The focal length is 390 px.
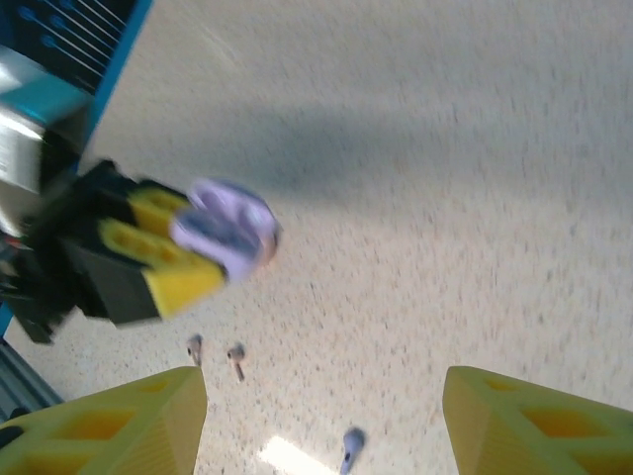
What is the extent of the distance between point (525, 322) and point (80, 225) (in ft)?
0.952

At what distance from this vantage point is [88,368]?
0.497 metres

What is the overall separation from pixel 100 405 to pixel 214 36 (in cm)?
60.6

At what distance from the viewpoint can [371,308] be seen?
0.333 metres

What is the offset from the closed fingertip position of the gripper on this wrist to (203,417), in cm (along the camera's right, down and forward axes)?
(-2.9, 0.8, 0.1)

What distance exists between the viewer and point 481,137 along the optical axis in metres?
0.327

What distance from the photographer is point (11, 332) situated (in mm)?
621

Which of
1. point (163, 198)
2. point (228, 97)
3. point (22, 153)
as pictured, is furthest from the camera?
point (228, 97)

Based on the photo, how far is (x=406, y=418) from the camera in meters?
0.296

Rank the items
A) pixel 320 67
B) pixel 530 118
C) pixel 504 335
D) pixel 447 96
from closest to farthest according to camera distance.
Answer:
pixel 504 335 → pixel 530 118 → pixel 447 96 → pixel 320 67

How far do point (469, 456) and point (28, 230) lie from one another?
218 millimetres

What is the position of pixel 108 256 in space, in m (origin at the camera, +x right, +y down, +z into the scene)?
(-0.101, 0.007, 0.186)

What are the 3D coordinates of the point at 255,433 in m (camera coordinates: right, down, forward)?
(-0.057, 0.177, 0.354)

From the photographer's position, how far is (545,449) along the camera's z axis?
0.185 ft

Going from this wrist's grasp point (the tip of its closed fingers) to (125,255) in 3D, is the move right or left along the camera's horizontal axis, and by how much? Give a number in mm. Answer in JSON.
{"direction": "left", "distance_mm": 97}

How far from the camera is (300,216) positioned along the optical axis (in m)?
0.398

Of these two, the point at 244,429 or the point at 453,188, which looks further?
the point at 244,429

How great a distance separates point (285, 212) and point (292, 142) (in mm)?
83

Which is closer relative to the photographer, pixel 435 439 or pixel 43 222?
pixel 43 222

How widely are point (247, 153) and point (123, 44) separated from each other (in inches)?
18.30

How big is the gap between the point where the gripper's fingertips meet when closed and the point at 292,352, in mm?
276

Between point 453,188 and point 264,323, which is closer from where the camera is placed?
point 453,188

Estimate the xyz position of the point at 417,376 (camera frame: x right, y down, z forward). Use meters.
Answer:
(0.078, 0.105, 0.300)

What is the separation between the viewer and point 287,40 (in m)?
0.483

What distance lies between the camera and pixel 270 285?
15.44 inches

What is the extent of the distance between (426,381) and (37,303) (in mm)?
259

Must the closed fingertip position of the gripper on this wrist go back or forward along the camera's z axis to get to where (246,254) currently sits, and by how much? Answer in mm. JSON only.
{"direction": "forward", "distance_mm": 111}
